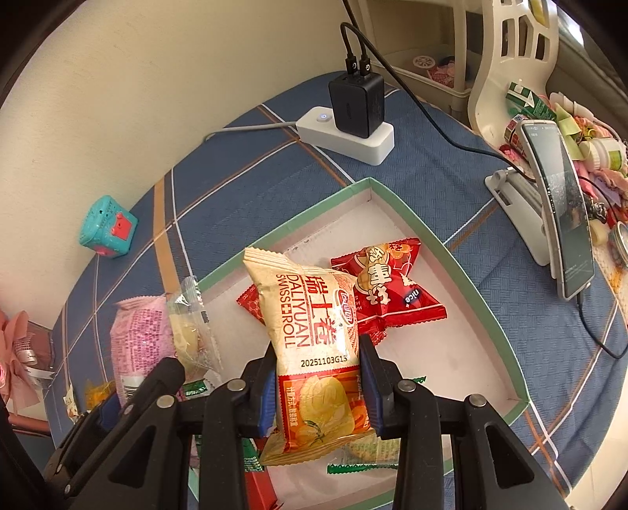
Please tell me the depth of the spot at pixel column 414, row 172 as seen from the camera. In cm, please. ~22.5 centimeters.
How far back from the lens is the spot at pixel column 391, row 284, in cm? ~14.4 centimeters.
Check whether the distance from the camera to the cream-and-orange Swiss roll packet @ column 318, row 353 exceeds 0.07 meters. Yes.
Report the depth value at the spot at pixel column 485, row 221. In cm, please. ~18.8 centimeters.
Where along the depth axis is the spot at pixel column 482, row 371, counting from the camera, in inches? ~5.8 inches.
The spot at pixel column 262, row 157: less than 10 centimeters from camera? No.
